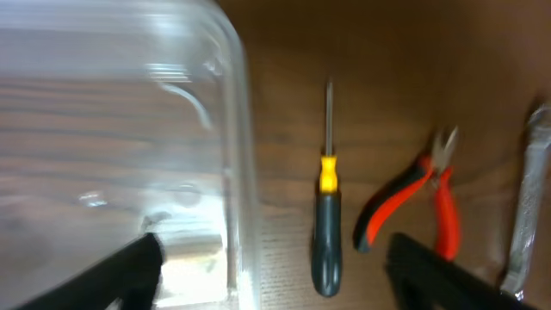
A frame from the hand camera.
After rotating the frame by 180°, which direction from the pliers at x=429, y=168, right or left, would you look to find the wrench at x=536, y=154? left
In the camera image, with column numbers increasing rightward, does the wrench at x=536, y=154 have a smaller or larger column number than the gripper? larger
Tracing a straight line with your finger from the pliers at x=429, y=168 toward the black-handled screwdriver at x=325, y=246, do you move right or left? left
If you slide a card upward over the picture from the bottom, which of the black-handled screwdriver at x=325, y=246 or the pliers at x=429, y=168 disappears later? the pliers
